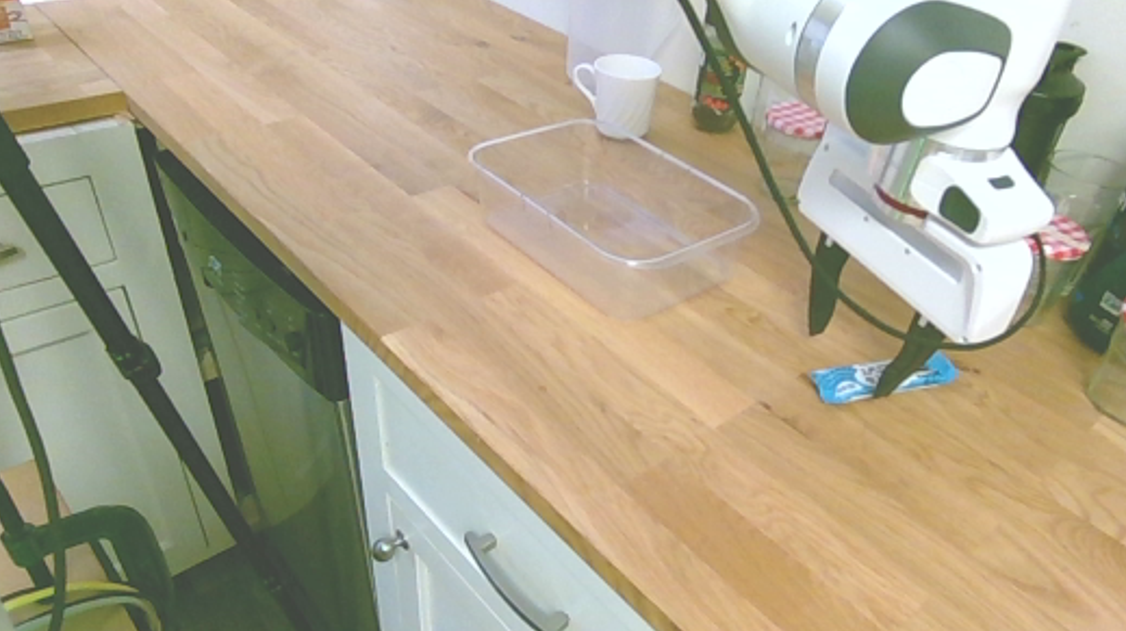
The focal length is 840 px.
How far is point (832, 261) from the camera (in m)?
0.682
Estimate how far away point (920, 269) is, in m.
0.593
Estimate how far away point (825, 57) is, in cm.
46.8
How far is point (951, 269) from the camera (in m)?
0.573
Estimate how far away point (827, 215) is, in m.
0.665
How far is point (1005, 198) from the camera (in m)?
0.535
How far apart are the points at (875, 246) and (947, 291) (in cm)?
7.1
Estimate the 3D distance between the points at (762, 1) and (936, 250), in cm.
20.8
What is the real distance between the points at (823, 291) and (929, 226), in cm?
14.4
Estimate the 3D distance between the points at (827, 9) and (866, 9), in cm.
2.5
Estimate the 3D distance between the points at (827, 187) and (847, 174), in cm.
2.2
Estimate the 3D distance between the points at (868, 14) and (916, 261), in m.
0.203
